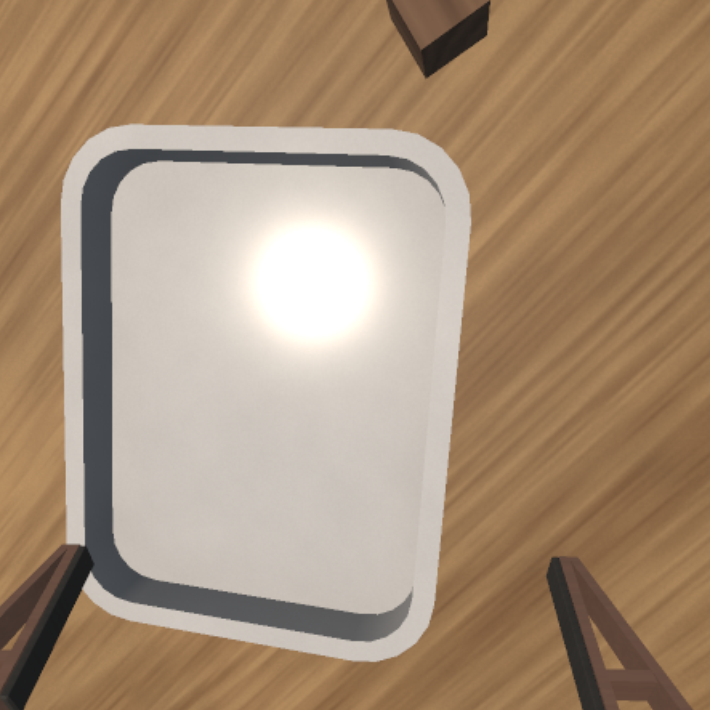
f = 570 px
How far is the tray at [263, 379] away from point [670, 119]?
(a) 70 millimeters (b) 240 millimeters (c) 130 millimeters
(c)
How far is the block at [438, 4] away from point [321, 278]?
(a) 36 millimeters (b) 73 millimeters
(b)
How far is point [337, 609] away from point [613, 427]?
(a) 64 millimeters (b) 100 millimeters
(b)
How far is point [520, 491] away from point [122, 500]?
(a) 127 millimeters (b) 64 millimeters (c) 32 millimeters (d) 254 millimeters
(a)
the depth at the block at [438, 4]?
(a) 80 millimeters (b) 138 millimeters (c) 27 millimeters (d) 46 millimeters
(b)
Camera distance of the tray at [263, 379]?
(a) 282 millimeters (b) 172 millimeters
(b)
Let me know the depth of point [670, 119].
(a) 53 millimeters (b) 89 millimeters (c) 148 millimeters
(c)
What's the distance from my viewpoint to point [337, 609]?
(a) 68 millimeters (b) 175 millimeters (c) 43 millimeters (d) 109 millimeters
(b)
